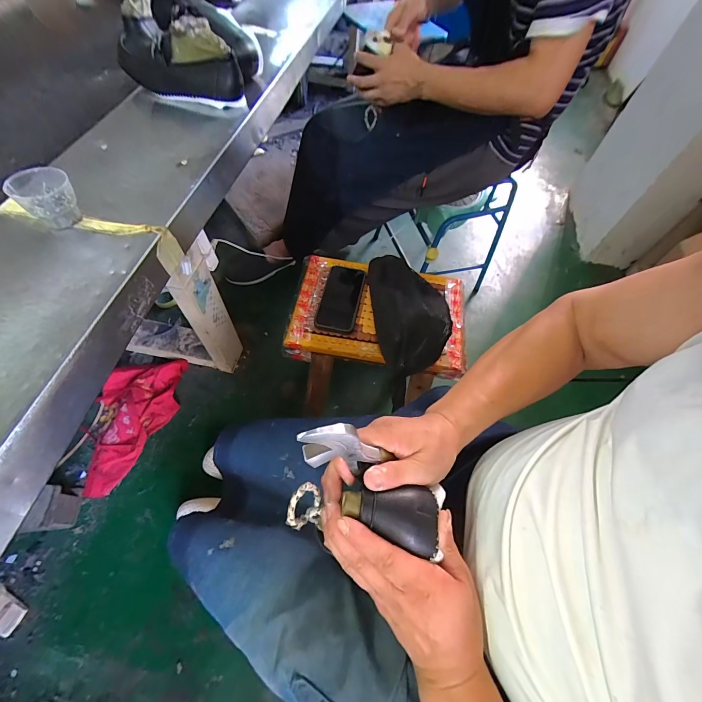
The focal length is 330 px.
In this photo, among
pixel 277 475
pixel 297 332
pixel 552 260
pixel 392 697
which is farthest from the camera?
pixel 552 260

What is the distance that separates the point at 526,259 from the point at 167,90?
4.860 ft

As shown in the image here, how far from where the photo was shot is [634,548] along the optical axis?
0.21 meters

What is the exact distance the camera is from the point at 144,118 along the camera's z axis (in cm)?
58.7

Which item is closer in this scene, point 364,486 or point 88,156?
point 364,486

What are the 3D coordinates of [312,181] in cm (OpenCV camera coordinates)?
(-10.6, -46.6, 90.9)

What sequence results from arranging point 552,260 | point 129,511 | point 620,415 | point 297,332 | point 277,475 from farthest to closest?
point 552,260 > point 129,511 > point 297,332 > point 277,475 > point 620,415

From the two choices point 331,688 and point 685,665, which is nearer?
point 685,665

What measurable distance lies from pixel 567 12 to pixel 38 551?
1.61 m

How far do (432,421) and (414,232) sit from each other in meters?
1.14

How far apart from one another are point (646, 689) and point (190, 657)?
0.93 metres

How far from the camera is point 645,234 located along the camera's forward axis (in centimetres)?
131.9

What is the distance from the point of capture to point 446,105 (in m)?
0.76

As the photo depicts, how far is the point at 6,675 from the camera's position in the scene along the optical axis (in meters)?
0.72

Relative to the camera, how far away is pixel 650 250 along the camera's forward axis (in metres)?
1.37

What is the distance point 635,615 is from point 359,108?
42.26 inches

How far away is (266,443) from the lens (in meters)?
0.50

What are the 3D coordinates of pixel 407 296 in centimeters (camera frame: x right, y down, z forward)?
(10.7, -10.4, 62.8)

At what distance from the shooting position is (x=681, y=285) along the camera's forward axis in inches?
10.22

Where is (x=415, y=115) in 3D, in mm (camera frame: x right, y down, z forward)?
(155, -564, 792)

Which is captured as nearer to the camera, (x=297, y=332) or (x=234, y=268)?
(x=297, y=332)

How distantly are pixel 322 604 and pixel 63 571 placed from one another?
84.0 cm

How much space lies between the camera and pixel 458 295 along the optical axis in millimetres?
720
